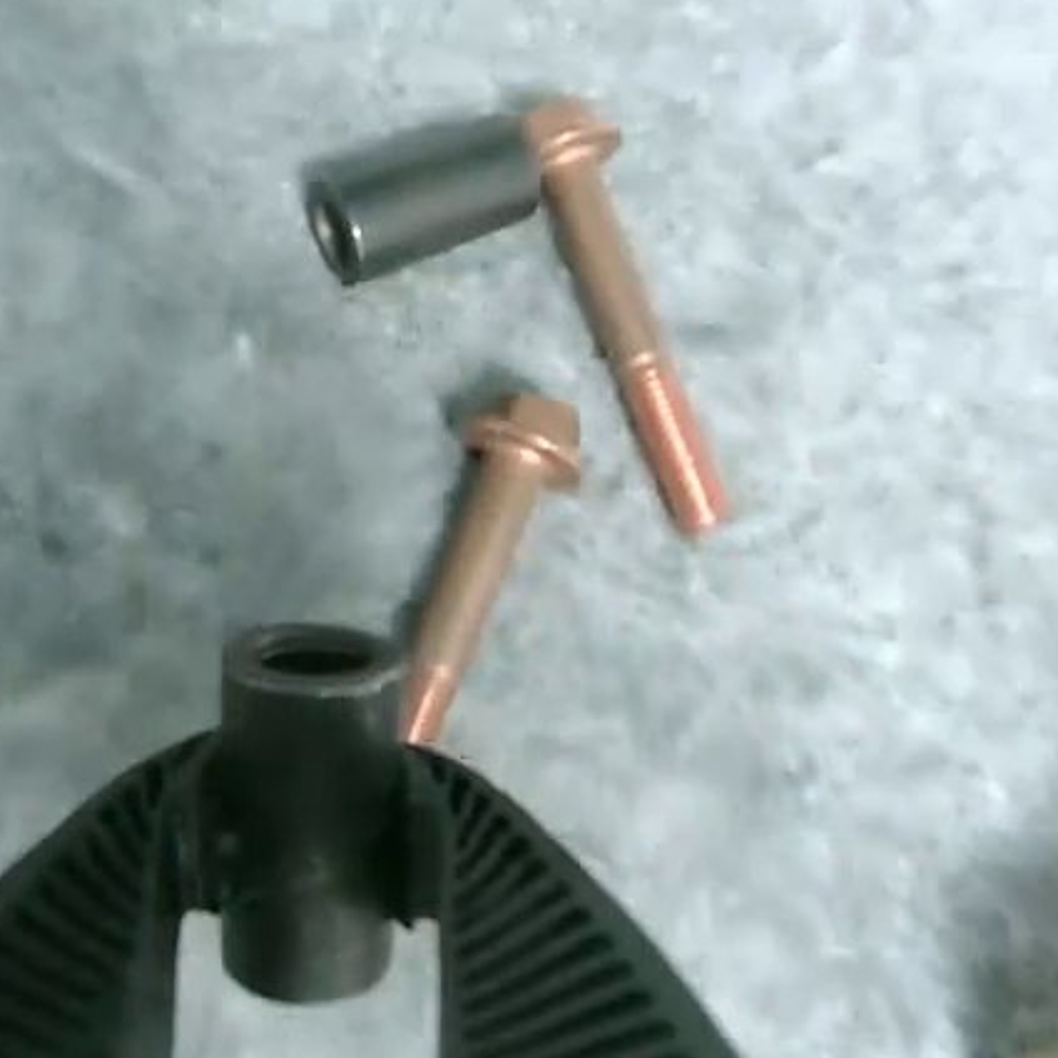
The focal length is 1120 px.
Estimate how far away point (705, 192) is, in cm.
20.3
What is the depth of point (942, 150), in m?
0.217
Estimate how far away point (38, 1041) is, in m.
0.082
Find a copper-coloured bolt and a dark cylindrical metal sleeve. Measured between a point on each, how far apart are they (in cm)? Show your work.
Copper-coloured bolt: at (571, 143), depth ≈ 18.5 cm
Dark cylindrical metal sleeve: at (387, 205), depth ≈ 17.4 cm
Offset in the image plane ≈ 3.3 cm
Depth offset = 18.5 − 17.4 = 1.1 cm
Distance = √(offset in the image plane² + depth offset²) = √(3.3² + 1.1²) = 3.5 cm
